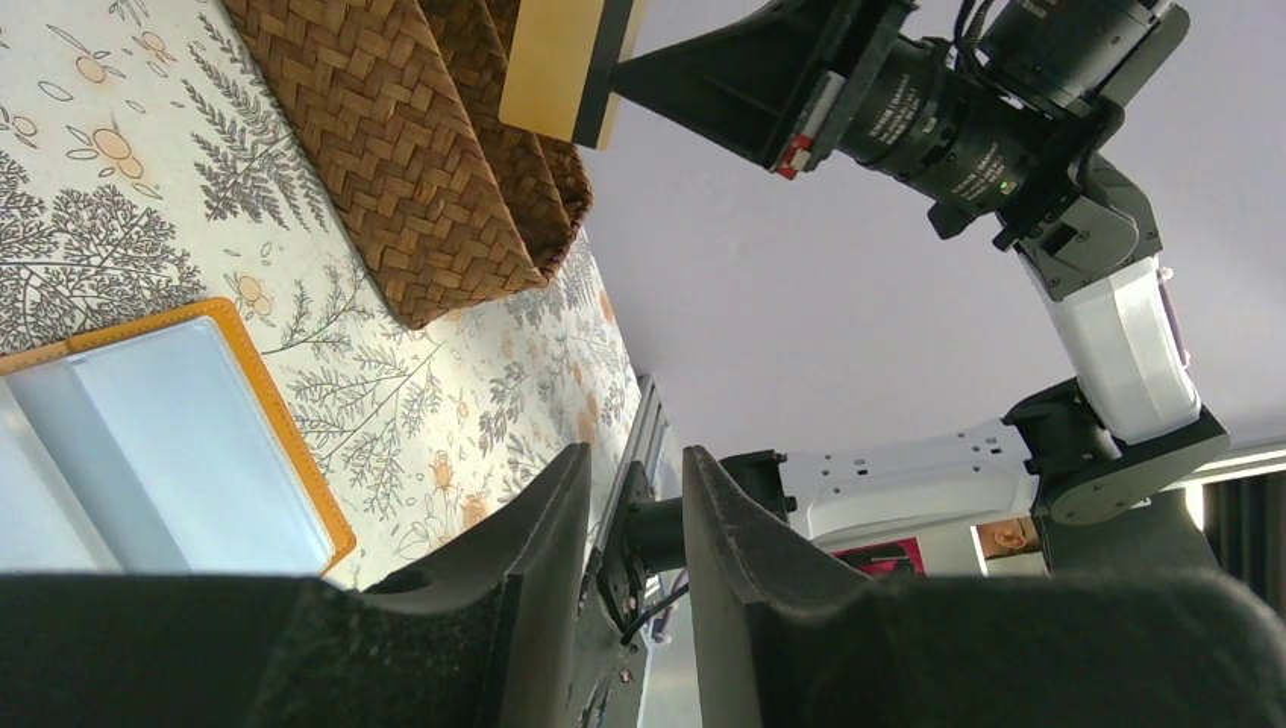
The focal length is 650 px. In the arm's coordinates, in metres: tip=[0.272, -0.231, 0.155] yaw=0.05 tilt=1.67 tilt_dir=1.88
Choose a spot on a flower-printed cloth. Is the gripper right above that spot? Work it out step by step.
Flower-printed cloth: pixel (167, 211)
Going straight down, the gripper lands at: (143, 593)
Gap right in the image ≈ -0.076 m (as if seen from straight overhead; perspective puts the point's pixel right of the landing spot)
Gap up in the image ≈ 0.097 m
Image right, in the arm's axes = (cos(yaw), sin(yaw)) = (cos(0.05), sin(0.05)) = (0.999, 0.050)
Image up, in the arm's axes = (-sin(yaw), cos(yaw)) = (-0.050, 0.999)
Move = gap right × image right + gap up × image up = -0.076 × (0.999, 0.050) + 0.097 × (-0.050, 0.999) = (-0.081, 0.093) m
Goal = tip + move = (0.272, -0.231) + (-0.081, 0.093) = (0.191, -0.138) m
Length of the move = √((-0.081)² + 0.093²) = 0.123 m
Lined up (within 0.02 m)? 0.123 ≥ 0.02, so no
